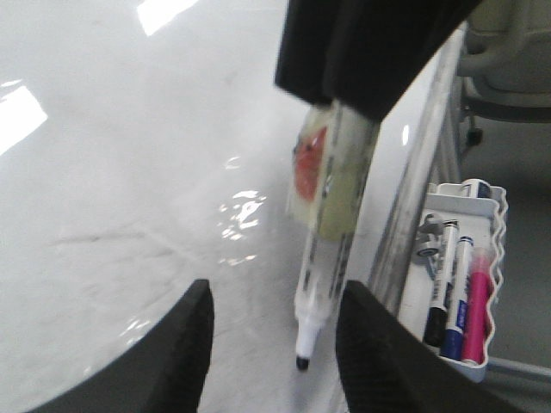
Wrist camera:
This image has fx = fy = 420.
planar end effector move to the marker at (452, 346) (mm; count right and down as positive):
156, 186
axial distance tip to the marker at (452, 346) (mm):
201
